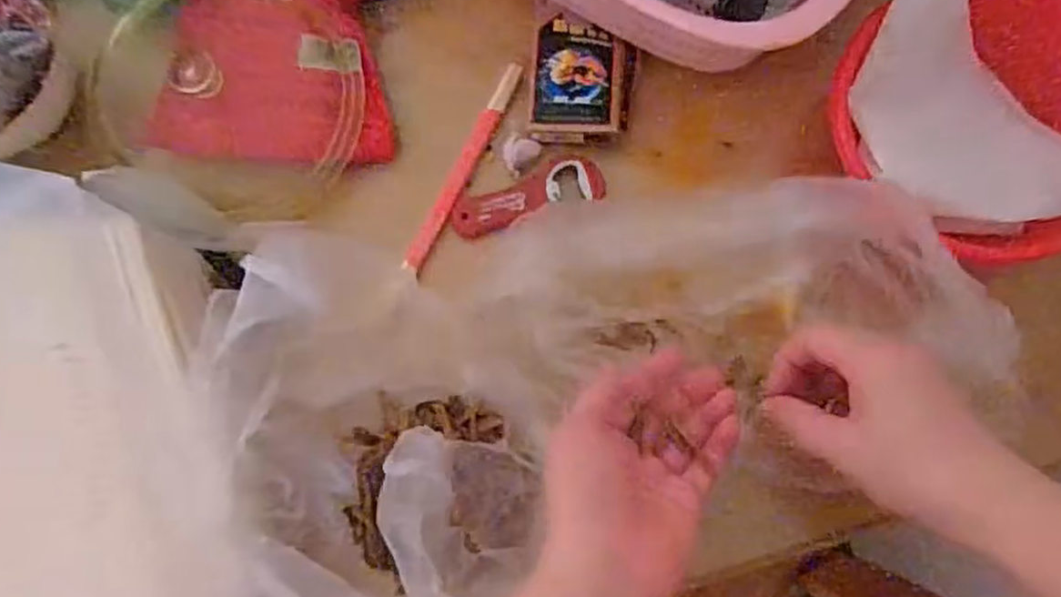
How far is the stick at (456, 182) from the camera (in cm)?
46.2
